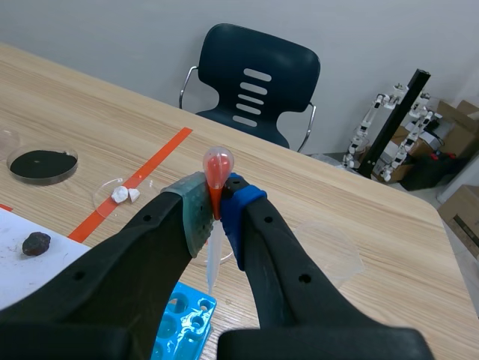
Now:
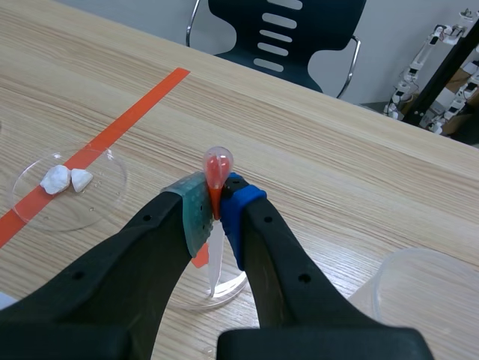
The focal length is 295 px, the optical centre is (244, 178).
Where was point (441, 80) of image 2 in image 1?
[386, 136]
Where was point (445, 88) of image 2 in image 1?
[391, 142]
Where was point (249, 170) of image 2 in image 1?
hidden
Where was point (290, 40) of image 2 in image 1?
[262, 103]
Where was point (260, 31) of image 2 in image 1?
[238, 95]
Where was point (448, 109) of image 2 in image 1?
[394, 160]
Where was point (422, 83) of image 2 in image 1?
[372, 138]
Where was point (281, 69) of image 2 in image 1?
[254, 124]
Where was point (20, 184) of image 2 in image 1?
[97, 196]
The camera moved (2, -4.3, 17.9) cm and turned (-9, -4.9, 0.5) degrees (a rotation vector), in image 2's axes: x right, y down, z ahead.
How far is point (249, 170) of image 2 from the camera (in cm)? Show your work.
In image 1: hidden, so can't triangulate
Depth ≈ 30.2 cm
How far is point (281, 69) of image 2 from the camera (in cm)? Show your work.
In image 1: (254, 124)
Lens distortion: small
Without the rotation = (254, 124) rotated by (9, 4.9, -0.5) degrees = (280, 73)
Disparity in y = 73 - 69 = 4 px, too small to triangulate
Depth ≈ 101.7 cm
